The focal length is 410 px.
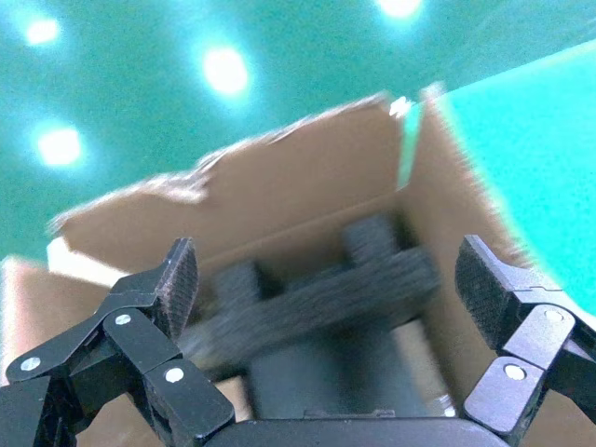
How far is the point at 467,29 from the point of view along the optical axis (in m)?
0.459

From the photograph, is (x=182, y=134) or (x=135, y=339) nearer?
(x=135, y=339)

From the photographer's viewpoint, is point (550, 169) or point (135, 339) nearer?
point (135, 339)

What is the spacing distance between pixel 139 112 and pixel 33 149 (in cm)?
13.8

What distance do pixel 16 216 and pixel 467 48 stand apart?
1.803ft

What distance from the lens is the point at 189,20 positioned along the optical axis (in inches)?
20.14

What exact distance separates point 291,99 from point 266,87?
0.114 ft

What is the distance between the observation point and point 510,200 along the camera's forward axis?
15.61 inches

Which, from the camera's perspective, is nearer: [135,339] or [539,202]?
[135,339]

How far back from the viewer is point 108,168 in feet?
1.538

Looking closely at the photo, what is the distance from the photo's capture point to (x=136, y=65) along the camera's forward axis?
1.650 feet

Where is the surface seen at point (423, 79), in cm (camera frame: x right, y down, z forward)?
(13.8, -15.9, 44.9)

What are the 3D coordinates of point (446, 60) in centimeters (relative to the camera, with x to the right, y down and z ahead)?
(16.5, -18.2, 45.2)

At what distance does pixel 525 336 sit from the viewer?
0.097 metres

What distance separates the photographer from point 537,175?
1.312 feet

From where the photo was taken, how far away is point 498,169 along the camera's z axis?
0.406m

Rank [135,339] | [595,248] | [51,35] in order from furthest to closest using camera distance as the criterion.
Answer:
[51,35] > [595,248] > [135,339]

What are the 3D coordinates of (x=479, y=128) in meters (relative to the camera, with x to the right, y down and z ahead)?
(0.188, -0.098, 0.421)

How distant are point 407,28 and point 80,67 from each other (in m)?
0.406

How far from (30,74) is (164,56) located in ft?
0.595

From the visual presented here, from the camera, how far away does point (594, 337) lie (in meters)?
0.100

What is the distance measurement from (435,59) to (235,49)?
0.768 ft

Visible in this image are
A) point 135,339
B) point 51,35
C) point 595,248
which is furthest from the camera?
point 51,35
